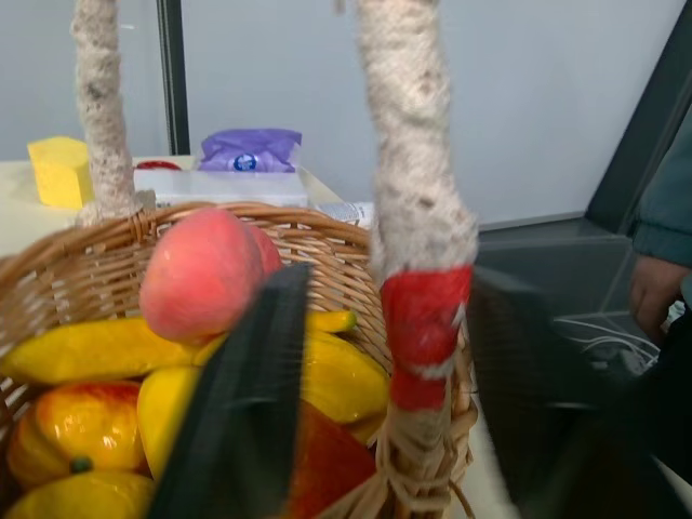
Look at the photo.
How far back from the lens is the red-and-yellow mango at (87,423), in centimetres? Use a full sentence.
By my estimate, the red-and-yellow mango at (87,423) is 17.9 centimetres from the camera.

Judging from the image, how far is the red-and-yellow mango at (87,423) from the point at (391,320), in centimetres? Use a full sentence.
The direct distance between the red-and-yellow mango at (87,423) and the point at (391,320) works out to 15.9 centimetres.

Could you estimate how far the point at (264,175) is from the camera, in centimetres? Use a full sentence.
In this image, the depth of the point at (264,175) is roughly 51.1 centimetres.

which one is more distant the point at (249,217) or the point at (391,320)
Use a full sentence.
Comparing the point at (249,217) with the point at (391,320), the object at greater depth is the point at (249,217).

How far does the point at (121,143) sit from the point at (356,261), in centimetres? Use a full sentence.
The vector from the point at (356,261) to the point at (121,143) has a length of 14.2 centimetres.

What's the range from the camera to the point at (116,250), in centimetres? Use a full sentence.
By my estimate, the point at (116,250) is 22.9 centimetres from the camera.

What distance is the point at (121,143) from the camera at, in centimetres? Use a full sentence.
The estimated depth of the point at (121,143) from the camera is 20.6 centimetres.

